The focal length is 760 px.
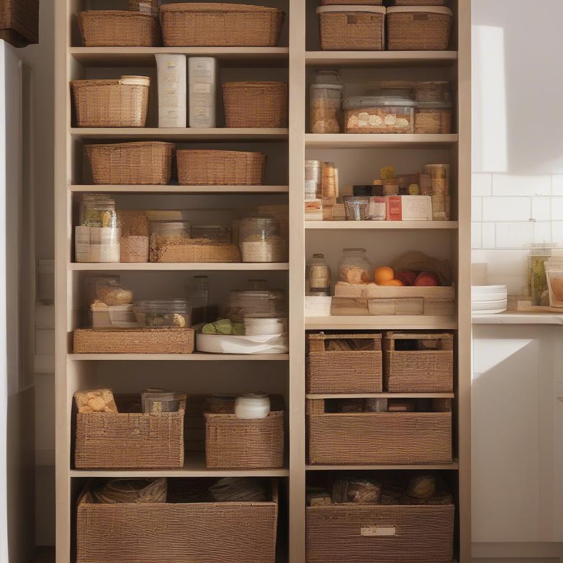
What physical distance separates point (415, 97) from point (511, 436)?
1.33m

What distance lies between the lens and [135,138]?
118 inches

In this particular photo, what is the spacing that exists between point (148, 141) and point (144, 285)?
0.62 meters

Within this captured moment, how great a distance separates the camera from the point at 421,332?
9.65 ft

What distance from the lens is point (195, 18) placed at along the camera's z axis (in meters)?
2.81

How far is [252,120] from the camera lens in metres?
2.85

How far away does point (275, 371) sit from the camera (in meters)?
3.22

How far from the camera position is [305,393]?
2832 mm

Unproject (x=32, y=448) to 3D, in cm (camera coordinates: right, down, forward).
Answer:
(-100, 67, 311)

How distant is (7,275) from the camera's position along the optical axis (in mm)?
2809

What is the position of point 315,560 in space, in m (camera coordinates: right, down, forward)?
(0.12, 1.02, 2.82)

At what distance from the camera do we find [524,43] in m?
3.16

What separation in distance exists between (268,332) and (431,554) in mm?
1011

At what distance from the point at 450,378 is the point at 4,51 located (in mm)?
1998

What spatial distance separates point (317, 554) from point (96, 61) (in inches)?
81.0

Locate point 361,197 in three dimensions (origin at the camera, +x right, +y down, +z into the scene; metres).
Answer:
(0.30, -0.32, 2.86)

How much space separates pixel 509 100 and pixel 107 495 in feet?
7.42

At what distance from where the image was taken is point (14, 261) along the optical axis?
9.42ft
